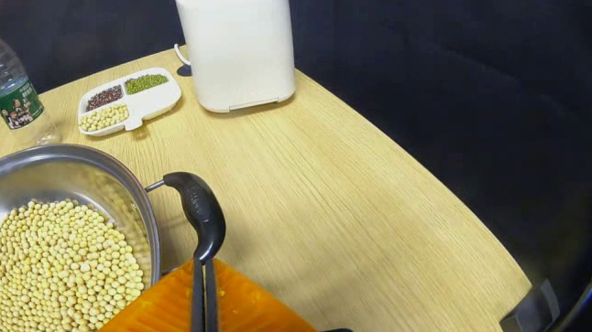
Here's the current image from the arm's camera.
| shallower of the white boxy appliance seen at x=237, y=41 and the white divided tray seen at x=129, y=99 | the white boxy appliance |
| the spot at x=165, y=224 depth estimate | 9.3 inches |
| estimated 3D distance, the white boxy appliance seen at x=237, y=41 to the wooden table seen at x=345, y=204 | 8.4 inches |
